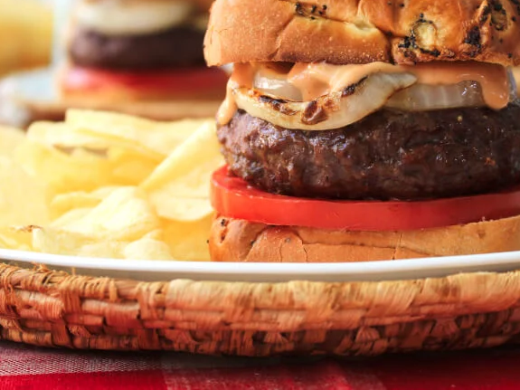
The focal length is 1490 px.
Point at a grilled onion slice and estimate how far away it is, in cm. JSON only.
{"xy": [325, 104], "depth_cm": 44.3}
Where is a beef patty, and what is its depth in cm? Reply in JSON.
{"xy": [389, 154], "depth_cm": 44.9}
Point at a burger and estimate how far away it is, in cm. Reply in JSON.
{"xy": [373, 112], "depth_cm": 45.0}
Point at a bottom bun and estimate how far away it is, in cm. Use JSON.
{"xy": [386, 241], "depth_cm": 45.2}
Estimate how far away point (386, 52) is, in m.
0.449
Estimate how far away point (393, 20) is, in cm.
45.0
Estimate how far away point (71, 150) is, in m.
0.538
